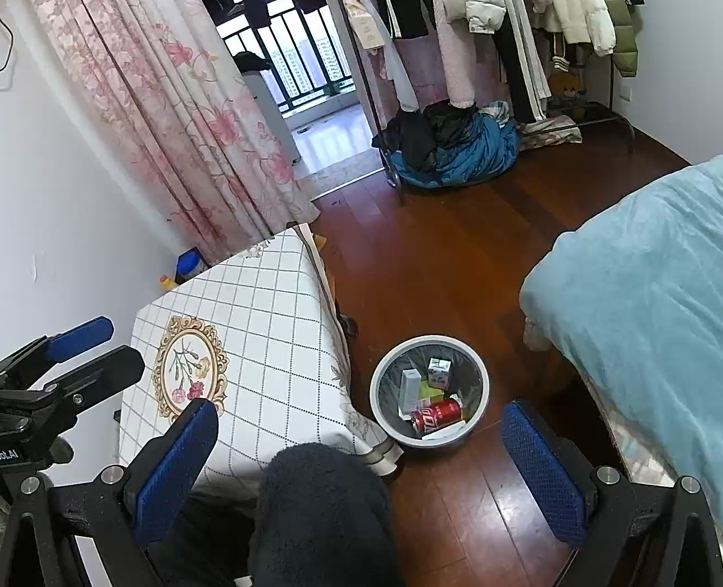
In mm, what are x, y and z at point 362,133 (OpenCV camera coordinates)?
(8, -1094, 2167)

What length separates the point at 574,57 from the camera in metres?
1.02

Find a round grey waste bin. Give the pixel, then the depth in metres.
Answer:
[479,365], 0.664 metres

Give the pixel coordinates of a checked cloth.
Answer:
[251,327]

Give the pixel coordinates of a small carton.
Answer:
(439, 371)

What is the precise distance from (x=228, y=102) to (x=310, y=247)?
2.786ft

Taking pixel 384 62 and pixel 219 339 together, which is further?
pixel 384 62

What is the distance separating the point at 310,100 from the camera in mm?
2648

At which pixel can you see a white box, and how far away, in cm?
[409, 391], 77.4 cm

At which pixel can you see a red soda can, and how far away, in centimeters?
(437, 415), 75.3 centimeters

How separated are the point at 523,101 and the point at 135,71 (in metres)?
1.51

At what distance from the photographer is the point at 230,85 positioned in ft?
3.68

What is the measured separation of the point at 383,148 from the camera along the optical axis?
4.894ft

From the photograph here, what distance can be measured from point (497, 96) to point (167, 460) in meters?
1.76

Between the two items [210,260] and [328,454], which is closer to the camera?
[328,454]

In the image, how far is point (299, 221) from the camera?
162.6 centimetres

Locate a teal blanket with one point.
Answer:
(683, 304)

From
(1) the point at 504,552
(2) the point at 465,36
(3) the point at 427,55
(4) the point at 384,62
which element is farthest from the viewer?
(3) the point at 427,55

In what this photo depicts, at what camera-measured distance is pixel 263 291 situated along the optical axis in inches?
29.48

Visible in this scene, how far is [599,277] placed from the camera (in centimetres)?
41.0

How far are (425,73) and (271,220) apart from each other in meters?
1.02

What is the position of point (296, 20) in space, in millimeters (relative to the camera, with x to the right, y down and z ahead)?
(-506, -2196, 2059)

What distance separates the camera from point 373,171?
5.728 ft
